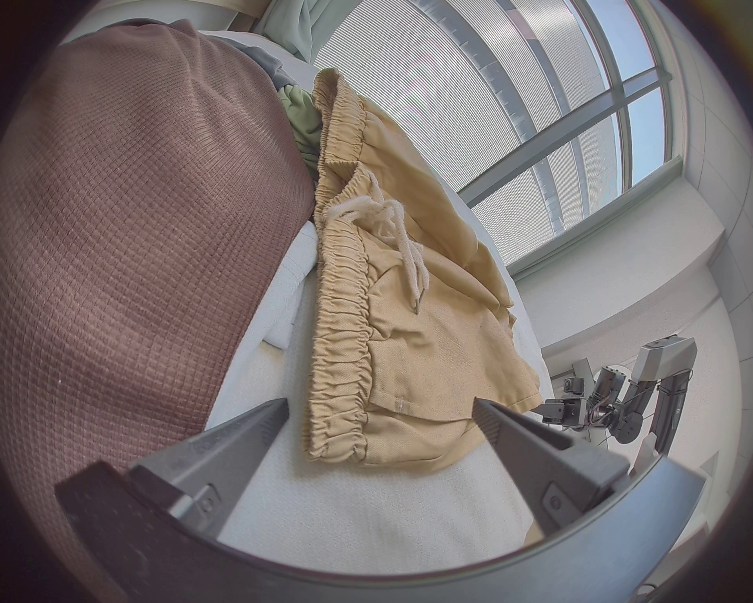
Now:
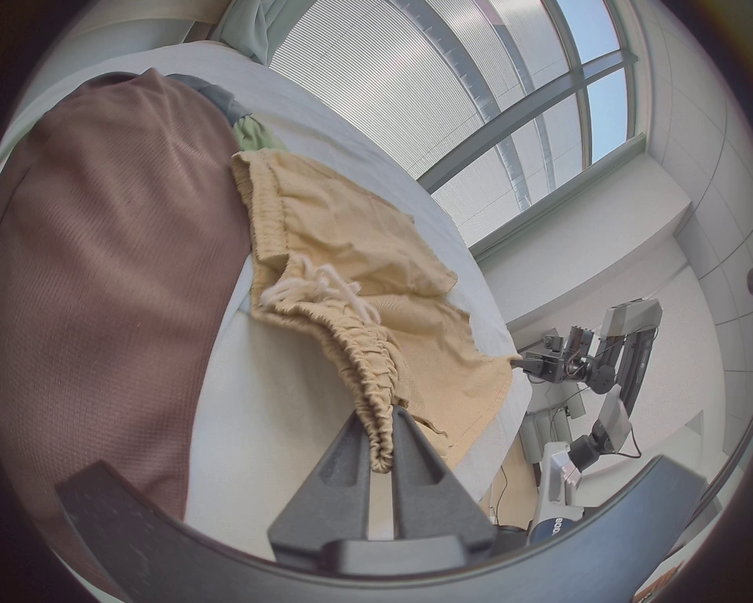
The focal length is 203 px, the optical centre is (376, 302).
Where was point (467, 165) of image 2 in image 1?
[503, 184]
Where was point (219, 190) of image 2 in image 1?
[252, 151]
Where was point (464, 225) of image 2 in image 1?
[495, 245]
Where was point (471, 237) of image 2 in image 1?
[502, 259]
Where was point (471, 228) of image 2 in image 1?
[503, 249]
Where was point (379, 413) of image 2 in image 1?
moved
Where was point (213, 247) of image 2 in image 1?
[228, 227]
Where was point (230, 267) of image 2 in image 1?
[255, 267]
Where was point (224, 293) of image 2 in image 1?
[238, 315]
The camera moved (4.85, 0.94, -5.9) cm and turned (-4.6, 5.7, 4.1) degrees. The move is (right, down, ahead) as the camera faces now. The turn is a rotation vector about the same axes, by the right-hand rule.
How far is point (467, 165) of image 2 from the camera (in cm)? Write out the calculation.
Match in image 1: (503, 184)
Lens distortion: too large to triangulate
Depth by eye ≈ 122.9 cm
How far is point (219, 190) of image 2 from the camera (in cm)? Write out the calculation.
Match in image 1: (252, 151)
Lens distortion: too large to triangulate
Depth by eye ≈ 12.9 cm
